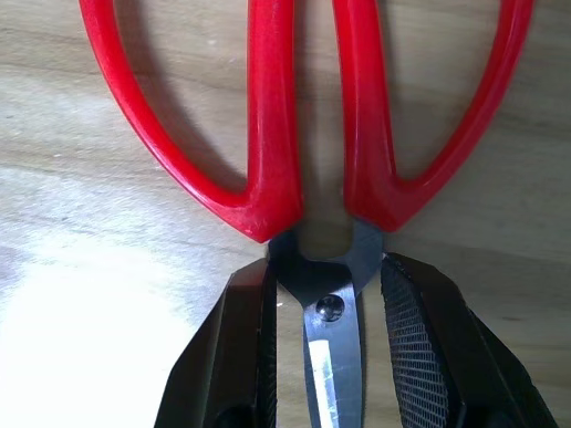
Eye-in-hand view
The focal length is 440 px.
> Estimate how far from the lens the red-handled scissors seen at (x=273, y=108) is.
9.4 cm.
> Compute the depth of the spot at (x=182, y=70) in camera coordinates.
10.0 cm.
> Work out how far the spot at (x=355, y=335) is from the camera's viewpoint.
10.6 cm.
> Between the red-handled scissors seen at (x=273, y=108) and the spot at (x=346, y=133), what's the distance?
1.7 cm.
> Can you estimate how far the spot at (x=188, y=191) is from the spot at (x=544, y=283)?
9.4 cm.
